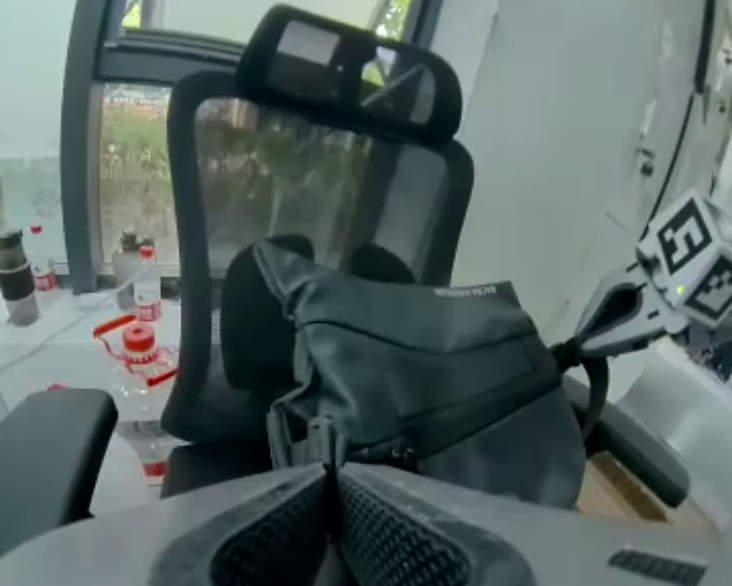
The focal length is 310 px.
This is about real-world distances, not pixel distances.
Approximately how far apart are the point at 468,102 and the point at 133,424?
1.06m

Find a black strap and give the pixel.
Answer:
[316, 412]

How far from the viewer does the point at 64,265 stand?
0.66m

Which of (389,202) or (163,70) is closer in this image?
(389,202)

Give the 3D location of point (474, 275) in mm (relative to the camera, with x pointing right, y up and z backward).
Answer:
(255, 42, -713)

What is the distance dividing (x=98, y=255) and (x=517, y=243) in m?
1.11

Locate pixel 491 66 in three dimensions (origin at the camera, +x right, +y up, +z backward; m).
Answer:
(0.319, 0.560, -0.662)

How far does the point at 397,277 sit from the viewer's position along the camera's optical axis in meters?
0.51

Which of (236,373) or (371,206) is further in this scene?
(371,206)

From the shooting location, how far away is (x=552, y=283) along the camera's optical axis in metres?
0.55

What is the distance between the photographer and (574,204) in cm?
51.9

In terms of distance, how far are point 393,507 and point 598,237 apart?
0.62 meters

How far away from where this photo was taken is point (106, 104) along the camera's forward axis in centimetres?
58.7

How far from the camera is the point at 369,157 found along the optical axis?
0.50 m

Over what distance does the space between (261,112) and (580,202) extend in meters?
0.56

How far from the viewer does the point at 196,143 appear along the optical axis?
36.6cm

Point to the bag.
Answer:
(434, 381)

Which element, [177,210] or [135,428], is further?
[135,428]

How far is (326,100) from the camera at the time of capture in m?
0.43
